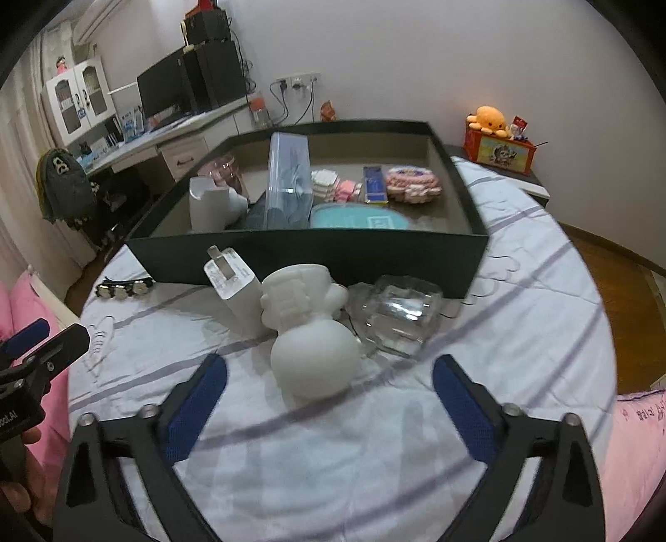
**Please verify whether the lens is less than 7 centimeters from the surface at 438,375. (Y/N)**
N.

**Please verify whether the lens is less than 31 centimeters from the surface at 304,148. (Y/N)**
Y.

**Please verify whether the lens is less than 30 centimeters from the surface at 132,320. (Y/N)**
Y.

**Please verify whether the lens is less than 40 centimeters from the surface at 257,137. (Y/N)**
Y.

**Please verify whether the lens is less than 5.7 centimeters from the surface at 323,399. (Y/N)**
N.

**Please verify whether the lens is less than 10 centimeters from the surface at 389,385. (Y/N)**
N.

